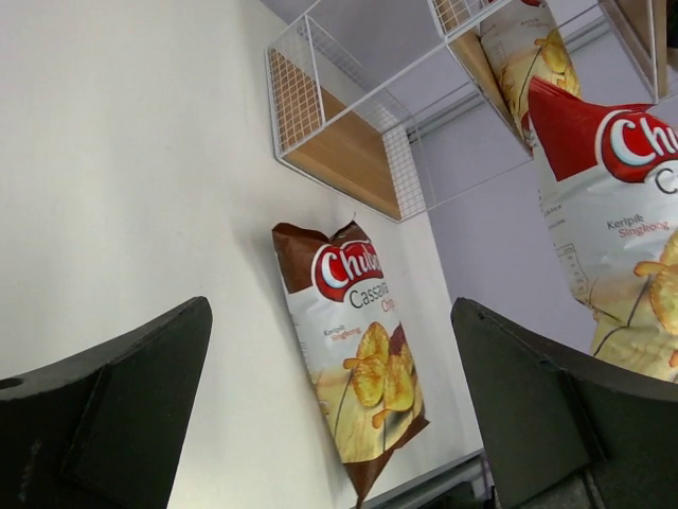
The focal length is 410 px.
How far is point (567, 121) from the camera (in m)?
0.299
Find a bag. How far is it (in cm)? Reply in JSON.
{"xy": [340, 302], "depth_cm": 40.0}
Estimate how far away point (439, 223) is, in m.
0.948
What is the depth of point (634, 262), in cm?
27.4
